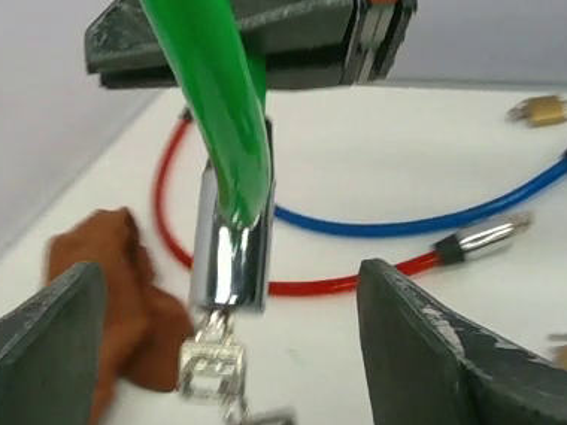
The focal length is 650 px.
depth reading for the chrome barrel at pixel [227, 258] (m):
0.173
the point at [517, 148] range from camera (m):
0.618
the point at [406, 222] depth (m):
0.586
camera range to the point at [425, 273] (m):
0.538
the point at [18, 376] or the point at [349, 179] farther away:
point at [349, 179]
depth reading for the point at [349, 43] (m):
0.195
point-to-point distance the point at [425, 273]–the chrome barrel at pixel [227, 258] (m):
0.390
